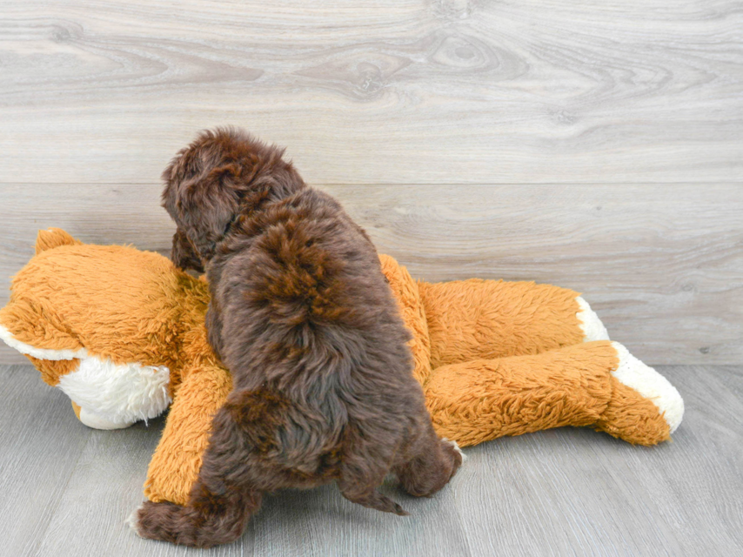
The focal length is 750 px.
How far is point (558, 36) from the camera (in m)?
0.753
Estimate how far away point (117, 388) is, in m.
0.702
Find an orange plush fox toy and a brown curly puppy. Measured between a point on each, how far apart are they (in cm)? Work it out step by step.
Orange plush fox toy: at (451, 344), depth ≈ 77.4 cm
Brown curly puppy: at (291, 345), depth ≈ 57.5 cm
Difference across the image ≈ 16.0 cm
Depth difference = 77.4 − 57.5 = 19.9 cm
Distance = √(difference across the image² + depth difference²) = √(16.0² + 19.9²) = 25.5 cm
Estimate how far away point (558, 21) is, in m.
0.750
